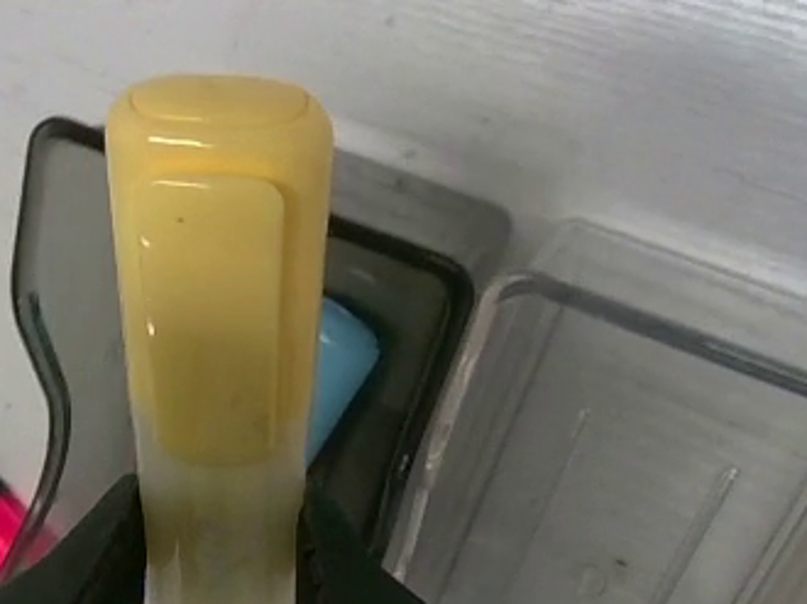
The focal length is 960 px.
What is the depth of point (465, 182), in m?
0.20
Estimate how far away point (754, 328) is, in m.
0.17
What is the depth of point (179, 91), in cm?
10.5
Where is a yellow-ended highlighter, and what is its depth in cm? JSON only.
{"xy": [218, 160], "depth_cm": 10.2}
